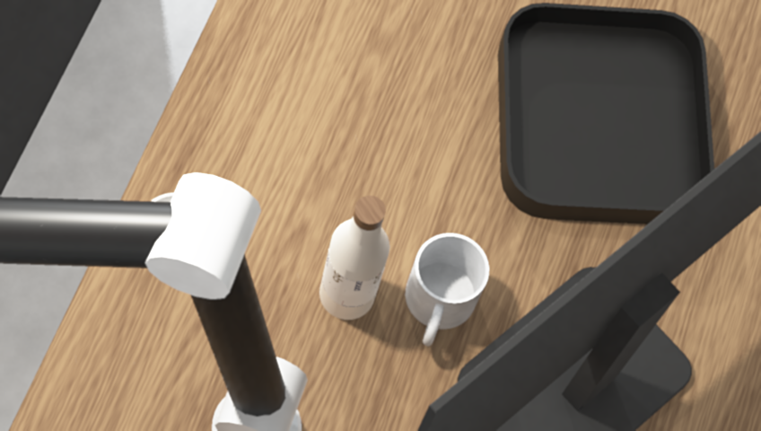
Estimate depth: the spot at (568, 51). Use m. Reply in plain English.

Close to 2.1m.

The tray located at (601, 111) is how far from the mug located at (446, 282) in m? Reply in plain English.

Just about 0.3m.

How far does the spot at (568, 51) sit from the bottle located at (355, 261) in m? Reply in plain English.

The distance is about 0.4m.

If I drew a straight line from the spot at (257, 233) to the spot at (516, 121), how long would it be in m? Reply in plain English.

The distance is about 0.3m.

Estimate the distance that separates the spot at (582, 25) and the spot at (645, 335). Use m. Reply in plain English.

Approximately 0.5m.

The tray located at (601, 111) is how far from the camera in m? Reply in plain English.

About 2.1m.

